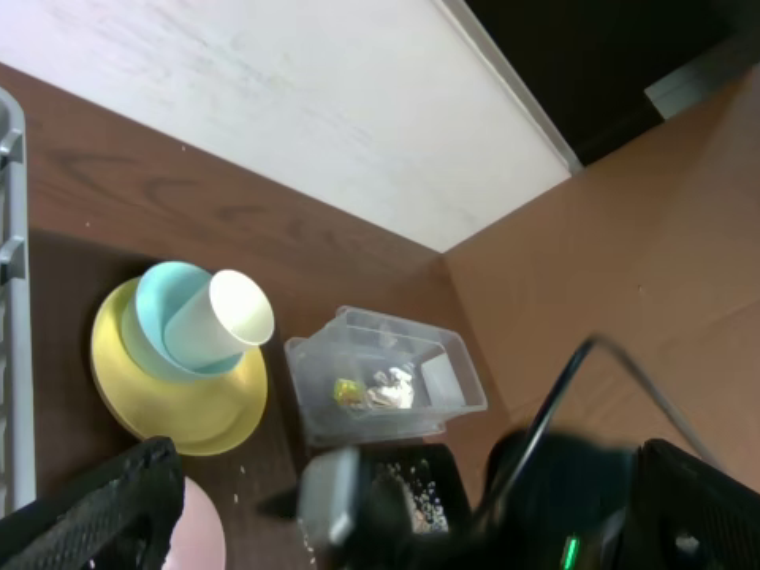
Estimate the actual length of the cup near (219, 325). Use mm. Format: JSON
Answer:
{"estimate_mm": 100}
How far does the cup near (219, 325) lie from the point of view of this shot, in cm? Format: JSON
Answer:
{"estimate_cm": 44.8}
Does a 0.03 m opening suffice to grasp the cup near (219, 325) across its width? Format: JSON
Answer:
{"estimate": false}
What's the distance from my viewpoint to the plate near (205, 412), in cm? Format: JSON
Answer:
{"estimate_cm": 49.3}
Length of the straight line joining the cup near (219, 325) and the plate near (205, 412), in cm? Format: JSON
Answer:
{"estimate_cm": 10.2}
